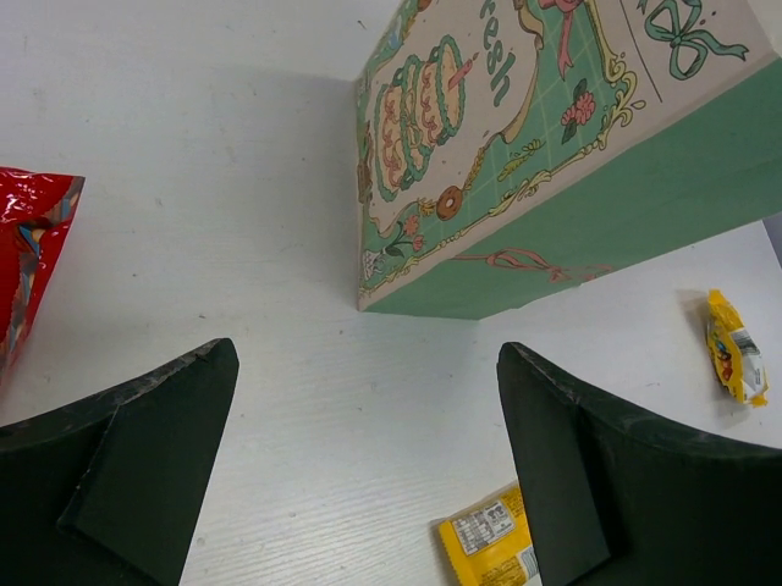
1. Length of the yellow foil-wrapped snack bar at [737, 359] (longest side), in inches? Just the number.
4.8
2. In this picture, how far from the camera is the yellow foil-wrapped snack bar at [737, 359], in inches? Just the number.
19.7
